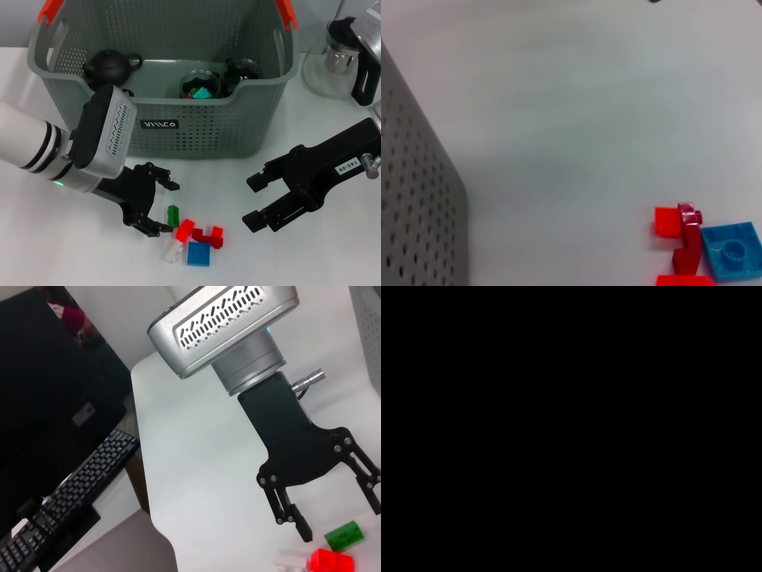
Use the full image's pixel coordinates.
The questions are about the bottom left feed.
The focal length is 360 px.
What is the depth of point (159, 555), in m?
0.690
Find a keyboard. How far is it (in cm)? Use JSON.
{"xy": [72, 494], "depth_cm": 87.3}
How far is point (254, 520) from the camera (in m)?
0.400
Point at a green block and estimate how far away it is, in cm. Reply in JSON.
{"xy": [344, 535], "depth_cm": 33.7}
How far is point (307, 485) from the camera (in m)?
0.396
